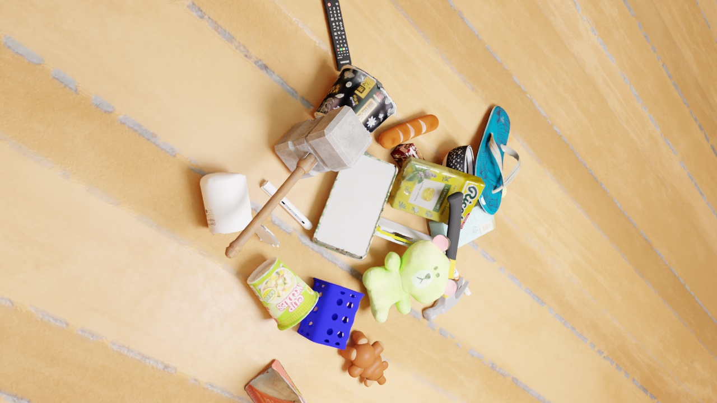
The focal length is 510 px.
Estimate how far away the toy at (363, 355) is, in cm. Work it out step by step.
Opposite edges: (363, 333), (363, 384)
True size ≈ 10.9 cm
Size in the image = 384 - 333 = 51 px
Distance = focal length × true size / size in the image = 510 × 10.9 / 51 = 109.0 cm
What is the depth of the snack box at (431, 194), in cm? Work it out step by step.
Opposite edges: (395, 179), (475, 204)
True size ≈ 18.2 cm
Size in the image = √((475 - 395)² + (204 - 179)²) = 84 px
Distance = focal length × true size / size in the image = 510 × 18.2 / 84 = 110.5 cm
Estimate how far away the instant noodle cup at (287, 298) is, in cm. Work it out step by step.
Opposite edges: (256, 268), (305, 317)
True size ≈ 12.8 cm
Size in the image = √((305 - 256)² + (317 - 268)²) = 69 px
Distance = focal length × true size / size in the image = 510 × 12.8 / 69 = 94.6 cm
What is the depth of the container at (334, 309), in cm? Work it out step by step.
Opposite edges: (339, 285), (319, 344)
True size ≈ 12.2 cm
Size in the image = √((339 - 319)² + (344 - 285)²) = 62 px
Distance = focal length × true size / size in the image = 510 × 12.2 / 62 = 100.4 cm
